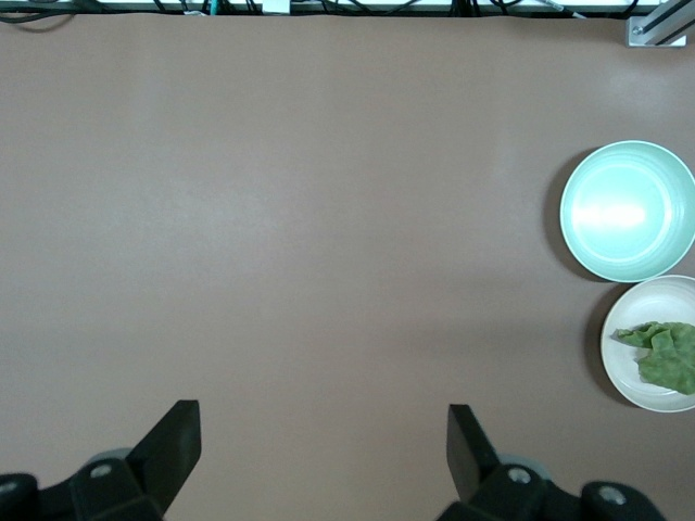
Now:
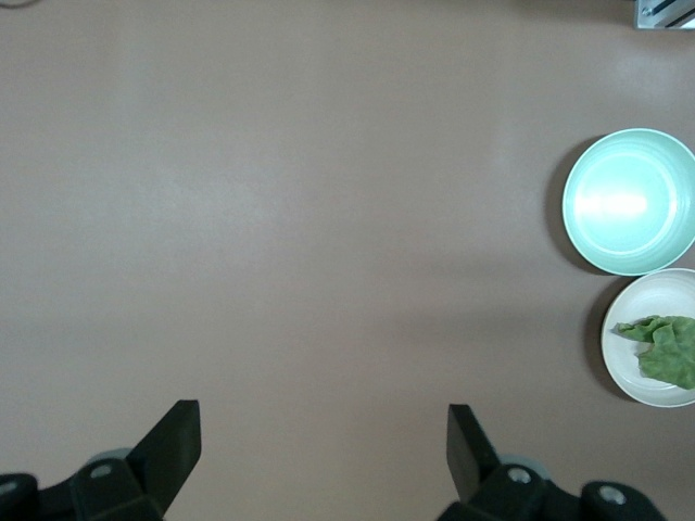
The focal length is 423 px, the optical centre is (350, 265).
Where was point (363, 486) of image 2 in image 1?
[368, 491]
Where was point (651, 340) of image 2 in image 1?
[649, 346]
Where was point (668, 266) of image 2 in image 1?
[665, 273]
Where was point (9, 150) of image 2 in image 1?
[30, 163]
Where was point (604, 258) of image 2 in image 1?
[602, 266]
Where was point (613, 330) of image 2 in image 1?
[612, 336]
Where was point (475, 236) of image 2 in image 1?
[476, 244]
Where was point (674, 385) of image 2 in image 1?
[674, 391]
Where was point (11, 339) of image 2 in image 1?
[27, 344]
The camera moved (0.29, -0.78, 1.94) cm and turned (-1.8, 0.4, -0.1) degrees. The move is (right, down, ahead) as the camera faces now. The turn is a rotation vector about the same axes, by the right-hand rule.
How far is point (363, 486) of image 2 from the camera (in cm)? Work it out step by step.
In image 1: (368, 491)
Lens distortion: small
With the camera's turn undone = (368, 491) rotated by (1.8, -0.4, 0.1) degrees = (364, 474)
Parallax in y = 474 - 486 = -12 px
Pixels from centre = 474 - 265 = 209 px
Depth = (focal length * move down - pixels from centre * move ahead) / parallax = (423 * (-0.78) - 209 * 1.94) / (-12) = (-329.94 - 405.46) / (-12) = -735.4 / (-12) = 61.3 cm
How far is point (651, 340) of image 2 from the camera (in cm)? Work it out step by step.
In image 1: (649, 346)
Lens distortion: small
With the camera's turn undone = (649, 346) rotated by (1.8, -0.4, 0.1) degrees = (643, 332)
Parallax in x = 643 - 651 = -8 px, too small to triangulate
Depth by eye ~ 59.3 cm
